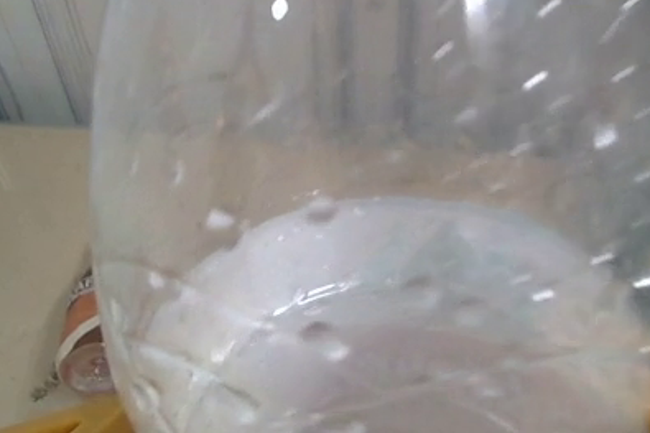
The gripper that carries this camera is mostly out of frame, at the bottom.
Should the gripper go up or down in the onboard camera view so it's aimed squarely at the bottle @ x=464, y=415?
up
